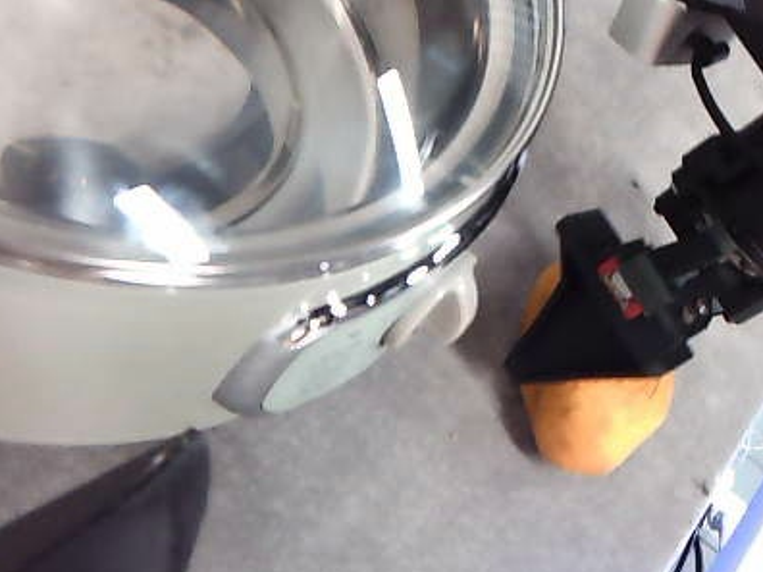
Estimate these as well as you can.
Relative to the gripper, the potato @ (588, 401) is on the right.
In the plane perpendicular to the gripper's axis, the tool must move to align with the lid @ (222, 26) by 4 inches to the left and 2 inches up.
In camera coordinates, the lid @ (222, 26) has a depth of 14 inches.
The potato @ (588, 401) sits 14 inches from the camera.
